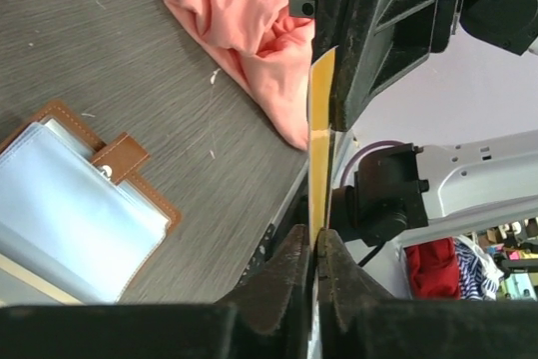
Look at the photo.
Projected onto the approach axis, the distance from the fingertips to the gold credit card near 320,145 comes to 13 millimeters.
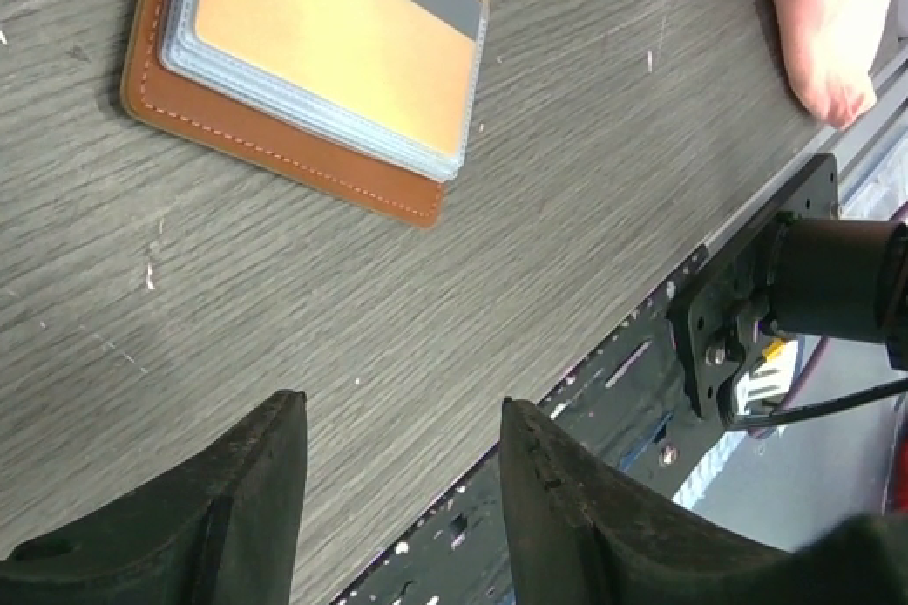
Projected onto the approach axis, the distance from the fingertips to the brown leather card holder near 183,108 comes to 60 millimeters.
